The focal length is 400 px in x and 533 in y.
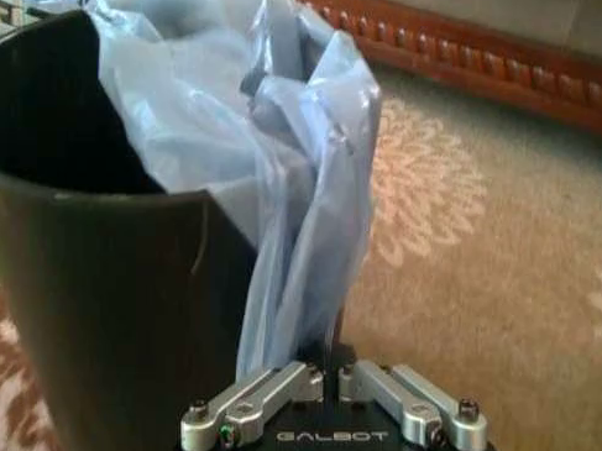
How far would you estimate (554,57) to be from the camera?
64.6cm

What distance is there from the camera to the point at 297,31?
0.900 ft

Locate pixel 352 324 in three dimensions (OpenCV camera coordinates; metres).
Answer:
(0.061, 0.087, 0.475)

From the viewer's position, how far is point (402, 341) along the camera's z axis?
0.461 meters

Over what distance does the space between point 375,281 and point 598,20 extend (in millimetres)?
464

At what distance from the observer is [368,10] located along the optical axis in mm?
765

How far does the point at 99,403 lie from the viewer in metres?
0.197

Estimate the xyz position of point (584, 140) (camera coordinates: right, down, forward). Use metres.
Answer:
(0.567, -0.128, 0.802)

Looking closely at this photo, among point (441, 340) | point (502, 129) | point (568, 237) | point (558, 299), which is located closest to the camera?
point (441, 340)

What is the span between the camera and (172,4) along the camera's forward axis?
10.90 inches

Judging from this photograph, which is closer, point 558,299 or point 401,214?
point 558,299

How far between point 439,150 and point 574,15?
25.1cm

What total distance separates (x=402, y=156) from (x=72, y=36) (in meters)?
0.567

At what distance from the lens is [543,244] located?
1.936ft

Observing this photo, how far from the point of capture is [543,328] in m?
0.484

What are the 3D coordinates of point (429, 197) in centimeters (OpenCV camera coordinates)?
(20.6, -3.4, 64.5)

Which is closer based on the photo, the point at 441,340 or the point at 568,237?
the point at 441,340

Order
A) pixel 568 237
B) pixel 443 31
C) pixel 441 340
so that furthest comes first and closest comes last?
1. pixel 443 31
2. pixel 568 237
3. pixel 441 340

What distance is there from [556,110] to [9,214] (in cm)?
75.9

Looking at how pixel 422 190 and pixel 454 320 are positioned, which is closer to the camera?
pixel 454 320

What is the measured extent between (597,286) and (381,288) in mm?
296

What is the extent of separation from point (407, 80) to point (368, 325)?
0.598m

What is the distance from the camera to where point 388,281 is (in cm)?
52.1
